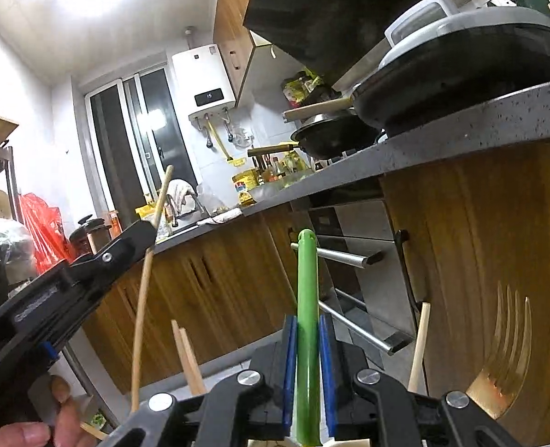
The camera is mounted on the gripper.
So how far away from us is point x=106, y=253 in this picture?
Approximately 14.2 cm.
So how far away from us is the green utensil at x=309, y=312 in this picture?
Approximately 12.0 cm.
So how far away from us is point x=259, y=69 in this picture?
Approximately 148.2 cm.
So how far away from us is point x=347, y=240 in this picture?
Approximately 63.8 cm.
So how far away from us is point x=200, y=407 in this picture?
Approximately 6.9 cm.
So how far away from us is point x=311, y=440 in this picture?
Approximately 8.7 cm.
